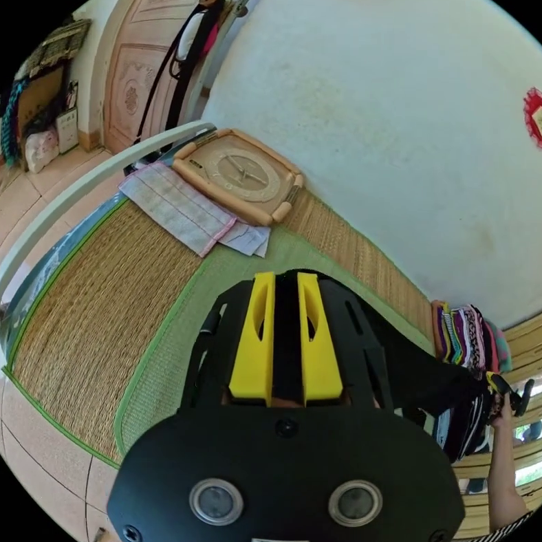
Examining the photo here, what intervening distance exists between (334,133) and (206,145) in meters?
0.512

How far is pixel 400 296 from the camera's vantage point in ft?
3.020

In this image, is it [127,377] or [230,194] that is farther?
[230,194]

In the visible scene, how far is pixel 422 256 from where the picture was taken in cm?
90.8

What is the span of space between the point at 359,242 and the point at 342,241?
0.137m

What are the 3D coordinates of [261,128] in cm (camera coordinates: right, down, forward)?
(-5.3, -63.7, 74.3)

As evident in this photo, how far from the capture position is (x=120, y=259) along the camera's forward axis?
0.405m

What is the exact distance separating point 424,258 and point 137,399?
4.505 feet

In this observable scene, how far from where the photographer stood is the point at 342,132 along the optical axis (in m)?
0.643

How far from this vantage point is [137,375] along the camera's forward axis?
0.318 m

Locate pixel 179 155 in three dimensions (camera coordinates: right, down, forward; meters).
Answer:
(-0.305, -0.379, 0.537)

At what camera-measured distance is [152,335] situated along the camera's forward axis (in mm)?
374

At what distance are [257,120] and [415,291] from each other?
1.333 meters

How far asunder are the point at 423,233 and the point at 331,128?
0.689m

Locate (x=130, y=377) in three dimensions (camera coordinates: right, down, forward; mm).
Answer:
(-302, 216, 308)

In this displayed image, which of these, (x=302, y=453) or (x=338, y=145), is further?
(x=338, y=145)

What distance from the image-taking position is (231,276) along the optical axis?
53.0 centimetres

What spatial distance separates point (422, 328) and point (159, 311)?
133.2 cm

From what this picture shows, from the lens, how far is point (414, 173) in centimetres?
63.2

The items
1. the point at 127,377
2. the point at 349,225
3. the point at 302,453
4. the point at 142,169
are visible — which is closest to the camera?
the point at 302,453

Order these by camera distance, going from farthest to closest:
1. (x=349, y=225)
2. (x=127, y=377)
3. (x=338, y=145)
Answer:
(x=349, y=225), (x=338, y=145), (x=127, y=377)

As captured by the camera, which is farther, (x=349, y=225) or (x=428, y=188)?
(x=349, y=225)

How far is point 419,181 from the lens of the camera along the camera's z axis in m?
0.641
